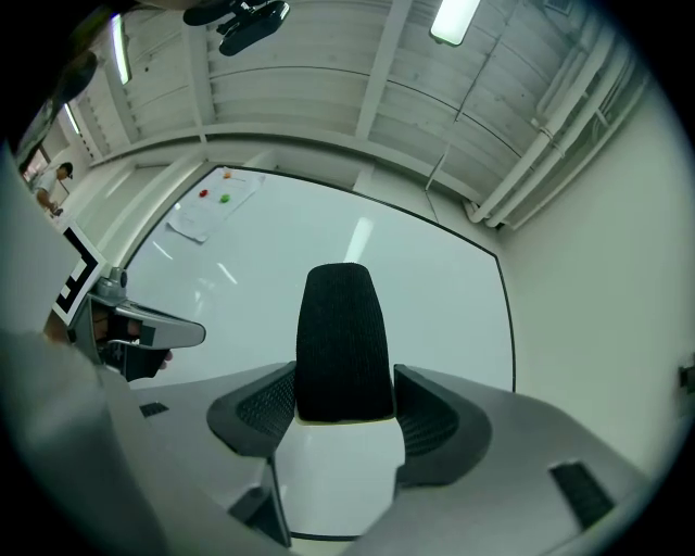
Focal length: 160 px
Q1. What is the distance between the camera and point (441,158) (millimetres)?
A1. About 1087 mm.

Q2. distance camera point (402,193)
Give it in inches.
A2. About 48.1 in.

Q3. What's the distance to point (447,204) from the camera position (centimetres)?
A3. About 134.7 cm.

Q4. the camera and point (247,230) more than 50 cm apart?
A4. No.

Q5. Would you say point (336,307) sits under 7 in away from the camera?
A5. Yes.

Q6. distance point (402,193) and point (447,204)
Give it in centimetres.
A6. About 52.7 cm.

